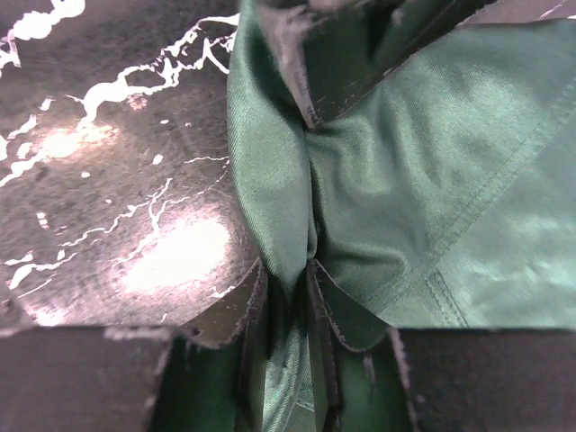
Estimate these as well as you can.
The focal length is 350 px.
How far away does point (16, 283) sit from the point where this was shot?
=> Roughly 0.149 metres
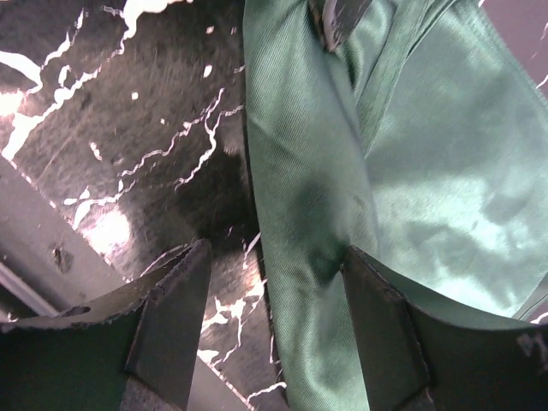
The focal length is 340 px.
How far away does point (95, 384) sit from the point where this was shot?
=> Roughly 0.061 metres
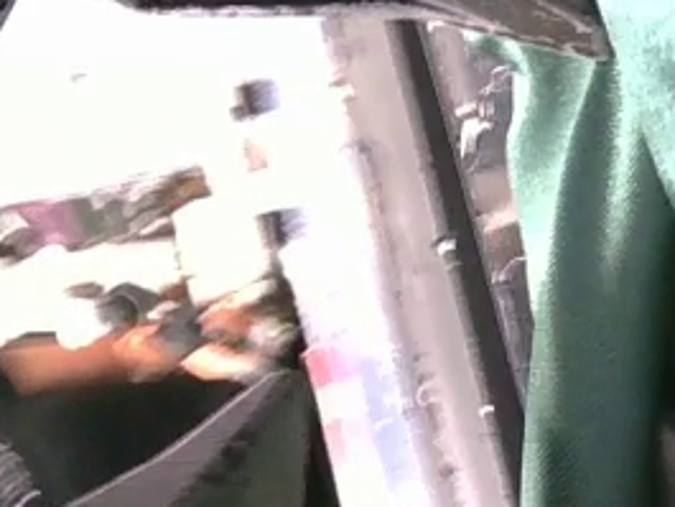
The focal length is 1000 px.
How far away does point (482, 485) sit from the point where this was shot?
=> Roughly 0.310 metres
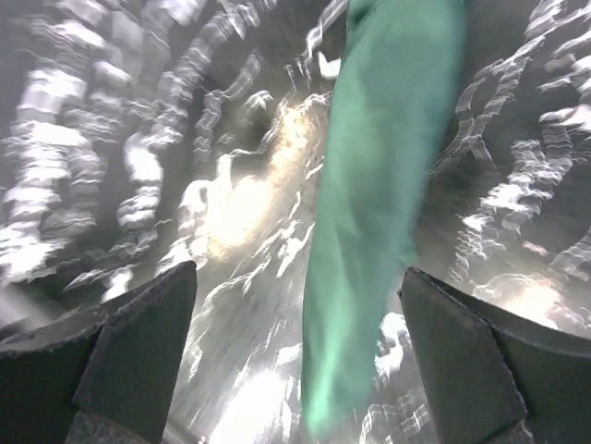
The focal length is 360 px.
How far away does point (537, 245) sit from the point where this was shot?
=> Roughly 0.218 metres
